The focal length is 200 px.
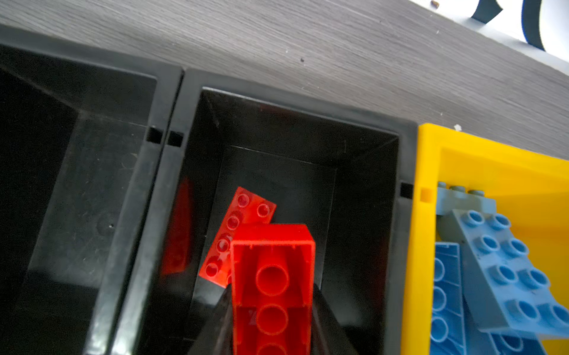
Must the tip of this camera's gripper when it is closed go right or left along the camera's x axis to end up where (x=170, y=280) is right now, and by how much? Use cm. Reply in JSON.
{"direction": "left", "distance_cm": 5.1}

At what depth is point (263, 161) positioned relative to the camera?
0.558ft

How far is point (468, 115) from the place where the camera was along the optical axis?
0.20m

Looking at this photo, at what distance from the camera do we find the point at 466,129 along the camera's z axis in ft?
0.64

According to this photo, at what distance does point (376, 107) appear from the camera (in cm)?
19.1

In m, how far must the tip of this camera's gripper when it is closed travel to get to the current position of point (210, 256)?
0.06

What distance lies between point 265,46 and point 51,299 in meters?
0.26

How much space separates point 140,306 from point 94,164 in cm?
13.2

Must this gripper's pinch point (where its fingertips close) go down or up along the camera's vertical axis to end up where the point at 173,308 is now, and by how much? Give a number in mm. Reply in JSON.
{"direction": "down", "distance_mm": 18}

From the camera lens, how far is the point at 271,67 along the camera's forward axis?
18.7 centimetres

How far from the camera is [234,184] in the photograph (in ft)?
0.54

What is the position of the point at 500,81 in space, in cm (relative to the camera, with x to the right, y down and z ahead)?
(23.7, -9.4, 20.7)

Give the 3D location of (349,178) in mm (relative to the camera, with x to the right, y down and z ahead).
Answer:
(56, 0, 145)

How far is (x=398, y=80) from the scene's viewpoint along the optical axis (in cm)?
19.7

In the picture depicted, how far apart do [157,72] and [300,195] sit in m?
0.12

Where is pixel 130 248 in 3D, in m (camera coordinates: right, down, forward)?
(-0.060, 0.028, 0.084)

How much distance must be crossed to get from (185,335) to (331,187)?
0.509 feet

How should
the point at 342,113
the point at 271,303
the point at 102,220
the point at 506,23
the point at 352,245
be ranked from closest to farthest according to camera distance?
the point at 271,303 < the point at 342,113 < the point at 352,245 < the point at 102,220 < the point at 506,23

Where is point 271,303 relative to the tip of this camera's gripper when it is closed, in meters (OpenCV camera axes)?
(0.001, -0.006, -0.018)

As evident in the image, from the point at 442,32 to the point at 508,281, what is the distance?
0.745 feet

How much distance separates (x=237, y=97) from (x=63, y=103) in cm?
15.2

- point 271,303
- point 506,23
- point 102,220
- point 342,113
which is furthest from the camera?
point 506,23

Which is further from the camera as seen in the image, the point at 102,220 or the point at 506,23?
the point at 506,23

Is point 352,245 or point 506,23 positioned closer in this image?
point 352,245

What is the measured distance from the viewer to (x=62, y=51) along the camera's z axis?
9.3cm

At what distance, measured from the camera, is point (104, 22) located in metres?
0.18

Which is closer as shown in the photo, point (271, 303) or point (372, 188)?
point (271, 303)
